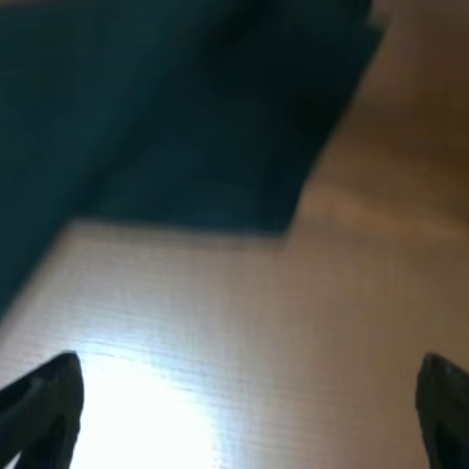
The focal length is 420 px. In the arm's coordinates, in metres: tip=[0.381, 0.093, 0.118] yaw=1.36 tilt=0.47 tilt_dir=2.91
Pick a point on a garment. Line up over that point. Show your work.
Garment: pixel (33, 115)
Where the gripper would land: (245, 307)
Gap right in the image: about -0.114 m
Gap up in the image: about 0.100 m
Image right, in the arm's axes = (cos(yaw), sin(yaw)) = (cos(1.36), sin(1.36)) = (0.209, 0.978)
Image up, in the arm's axes = (-sin(yaw), cos(yaw)) = (-0.978, 0.209)
Move = gap right * image right + gap up * image up = -0.114 * (0.209, 0.978) + 0.100 * (-0.978, 0.209) = (-0.122, -0.091) m
Target = tip + move = (0.381, 0.093) + (-0.122, -0.091) = (0.259, 0.002) m
Length of the move = sqrt((-0.122)^2 + (-0.091)^2) = 0.152 m
Lined up before the move (within 0.02 m)? 0.152 >= 0.02, so no
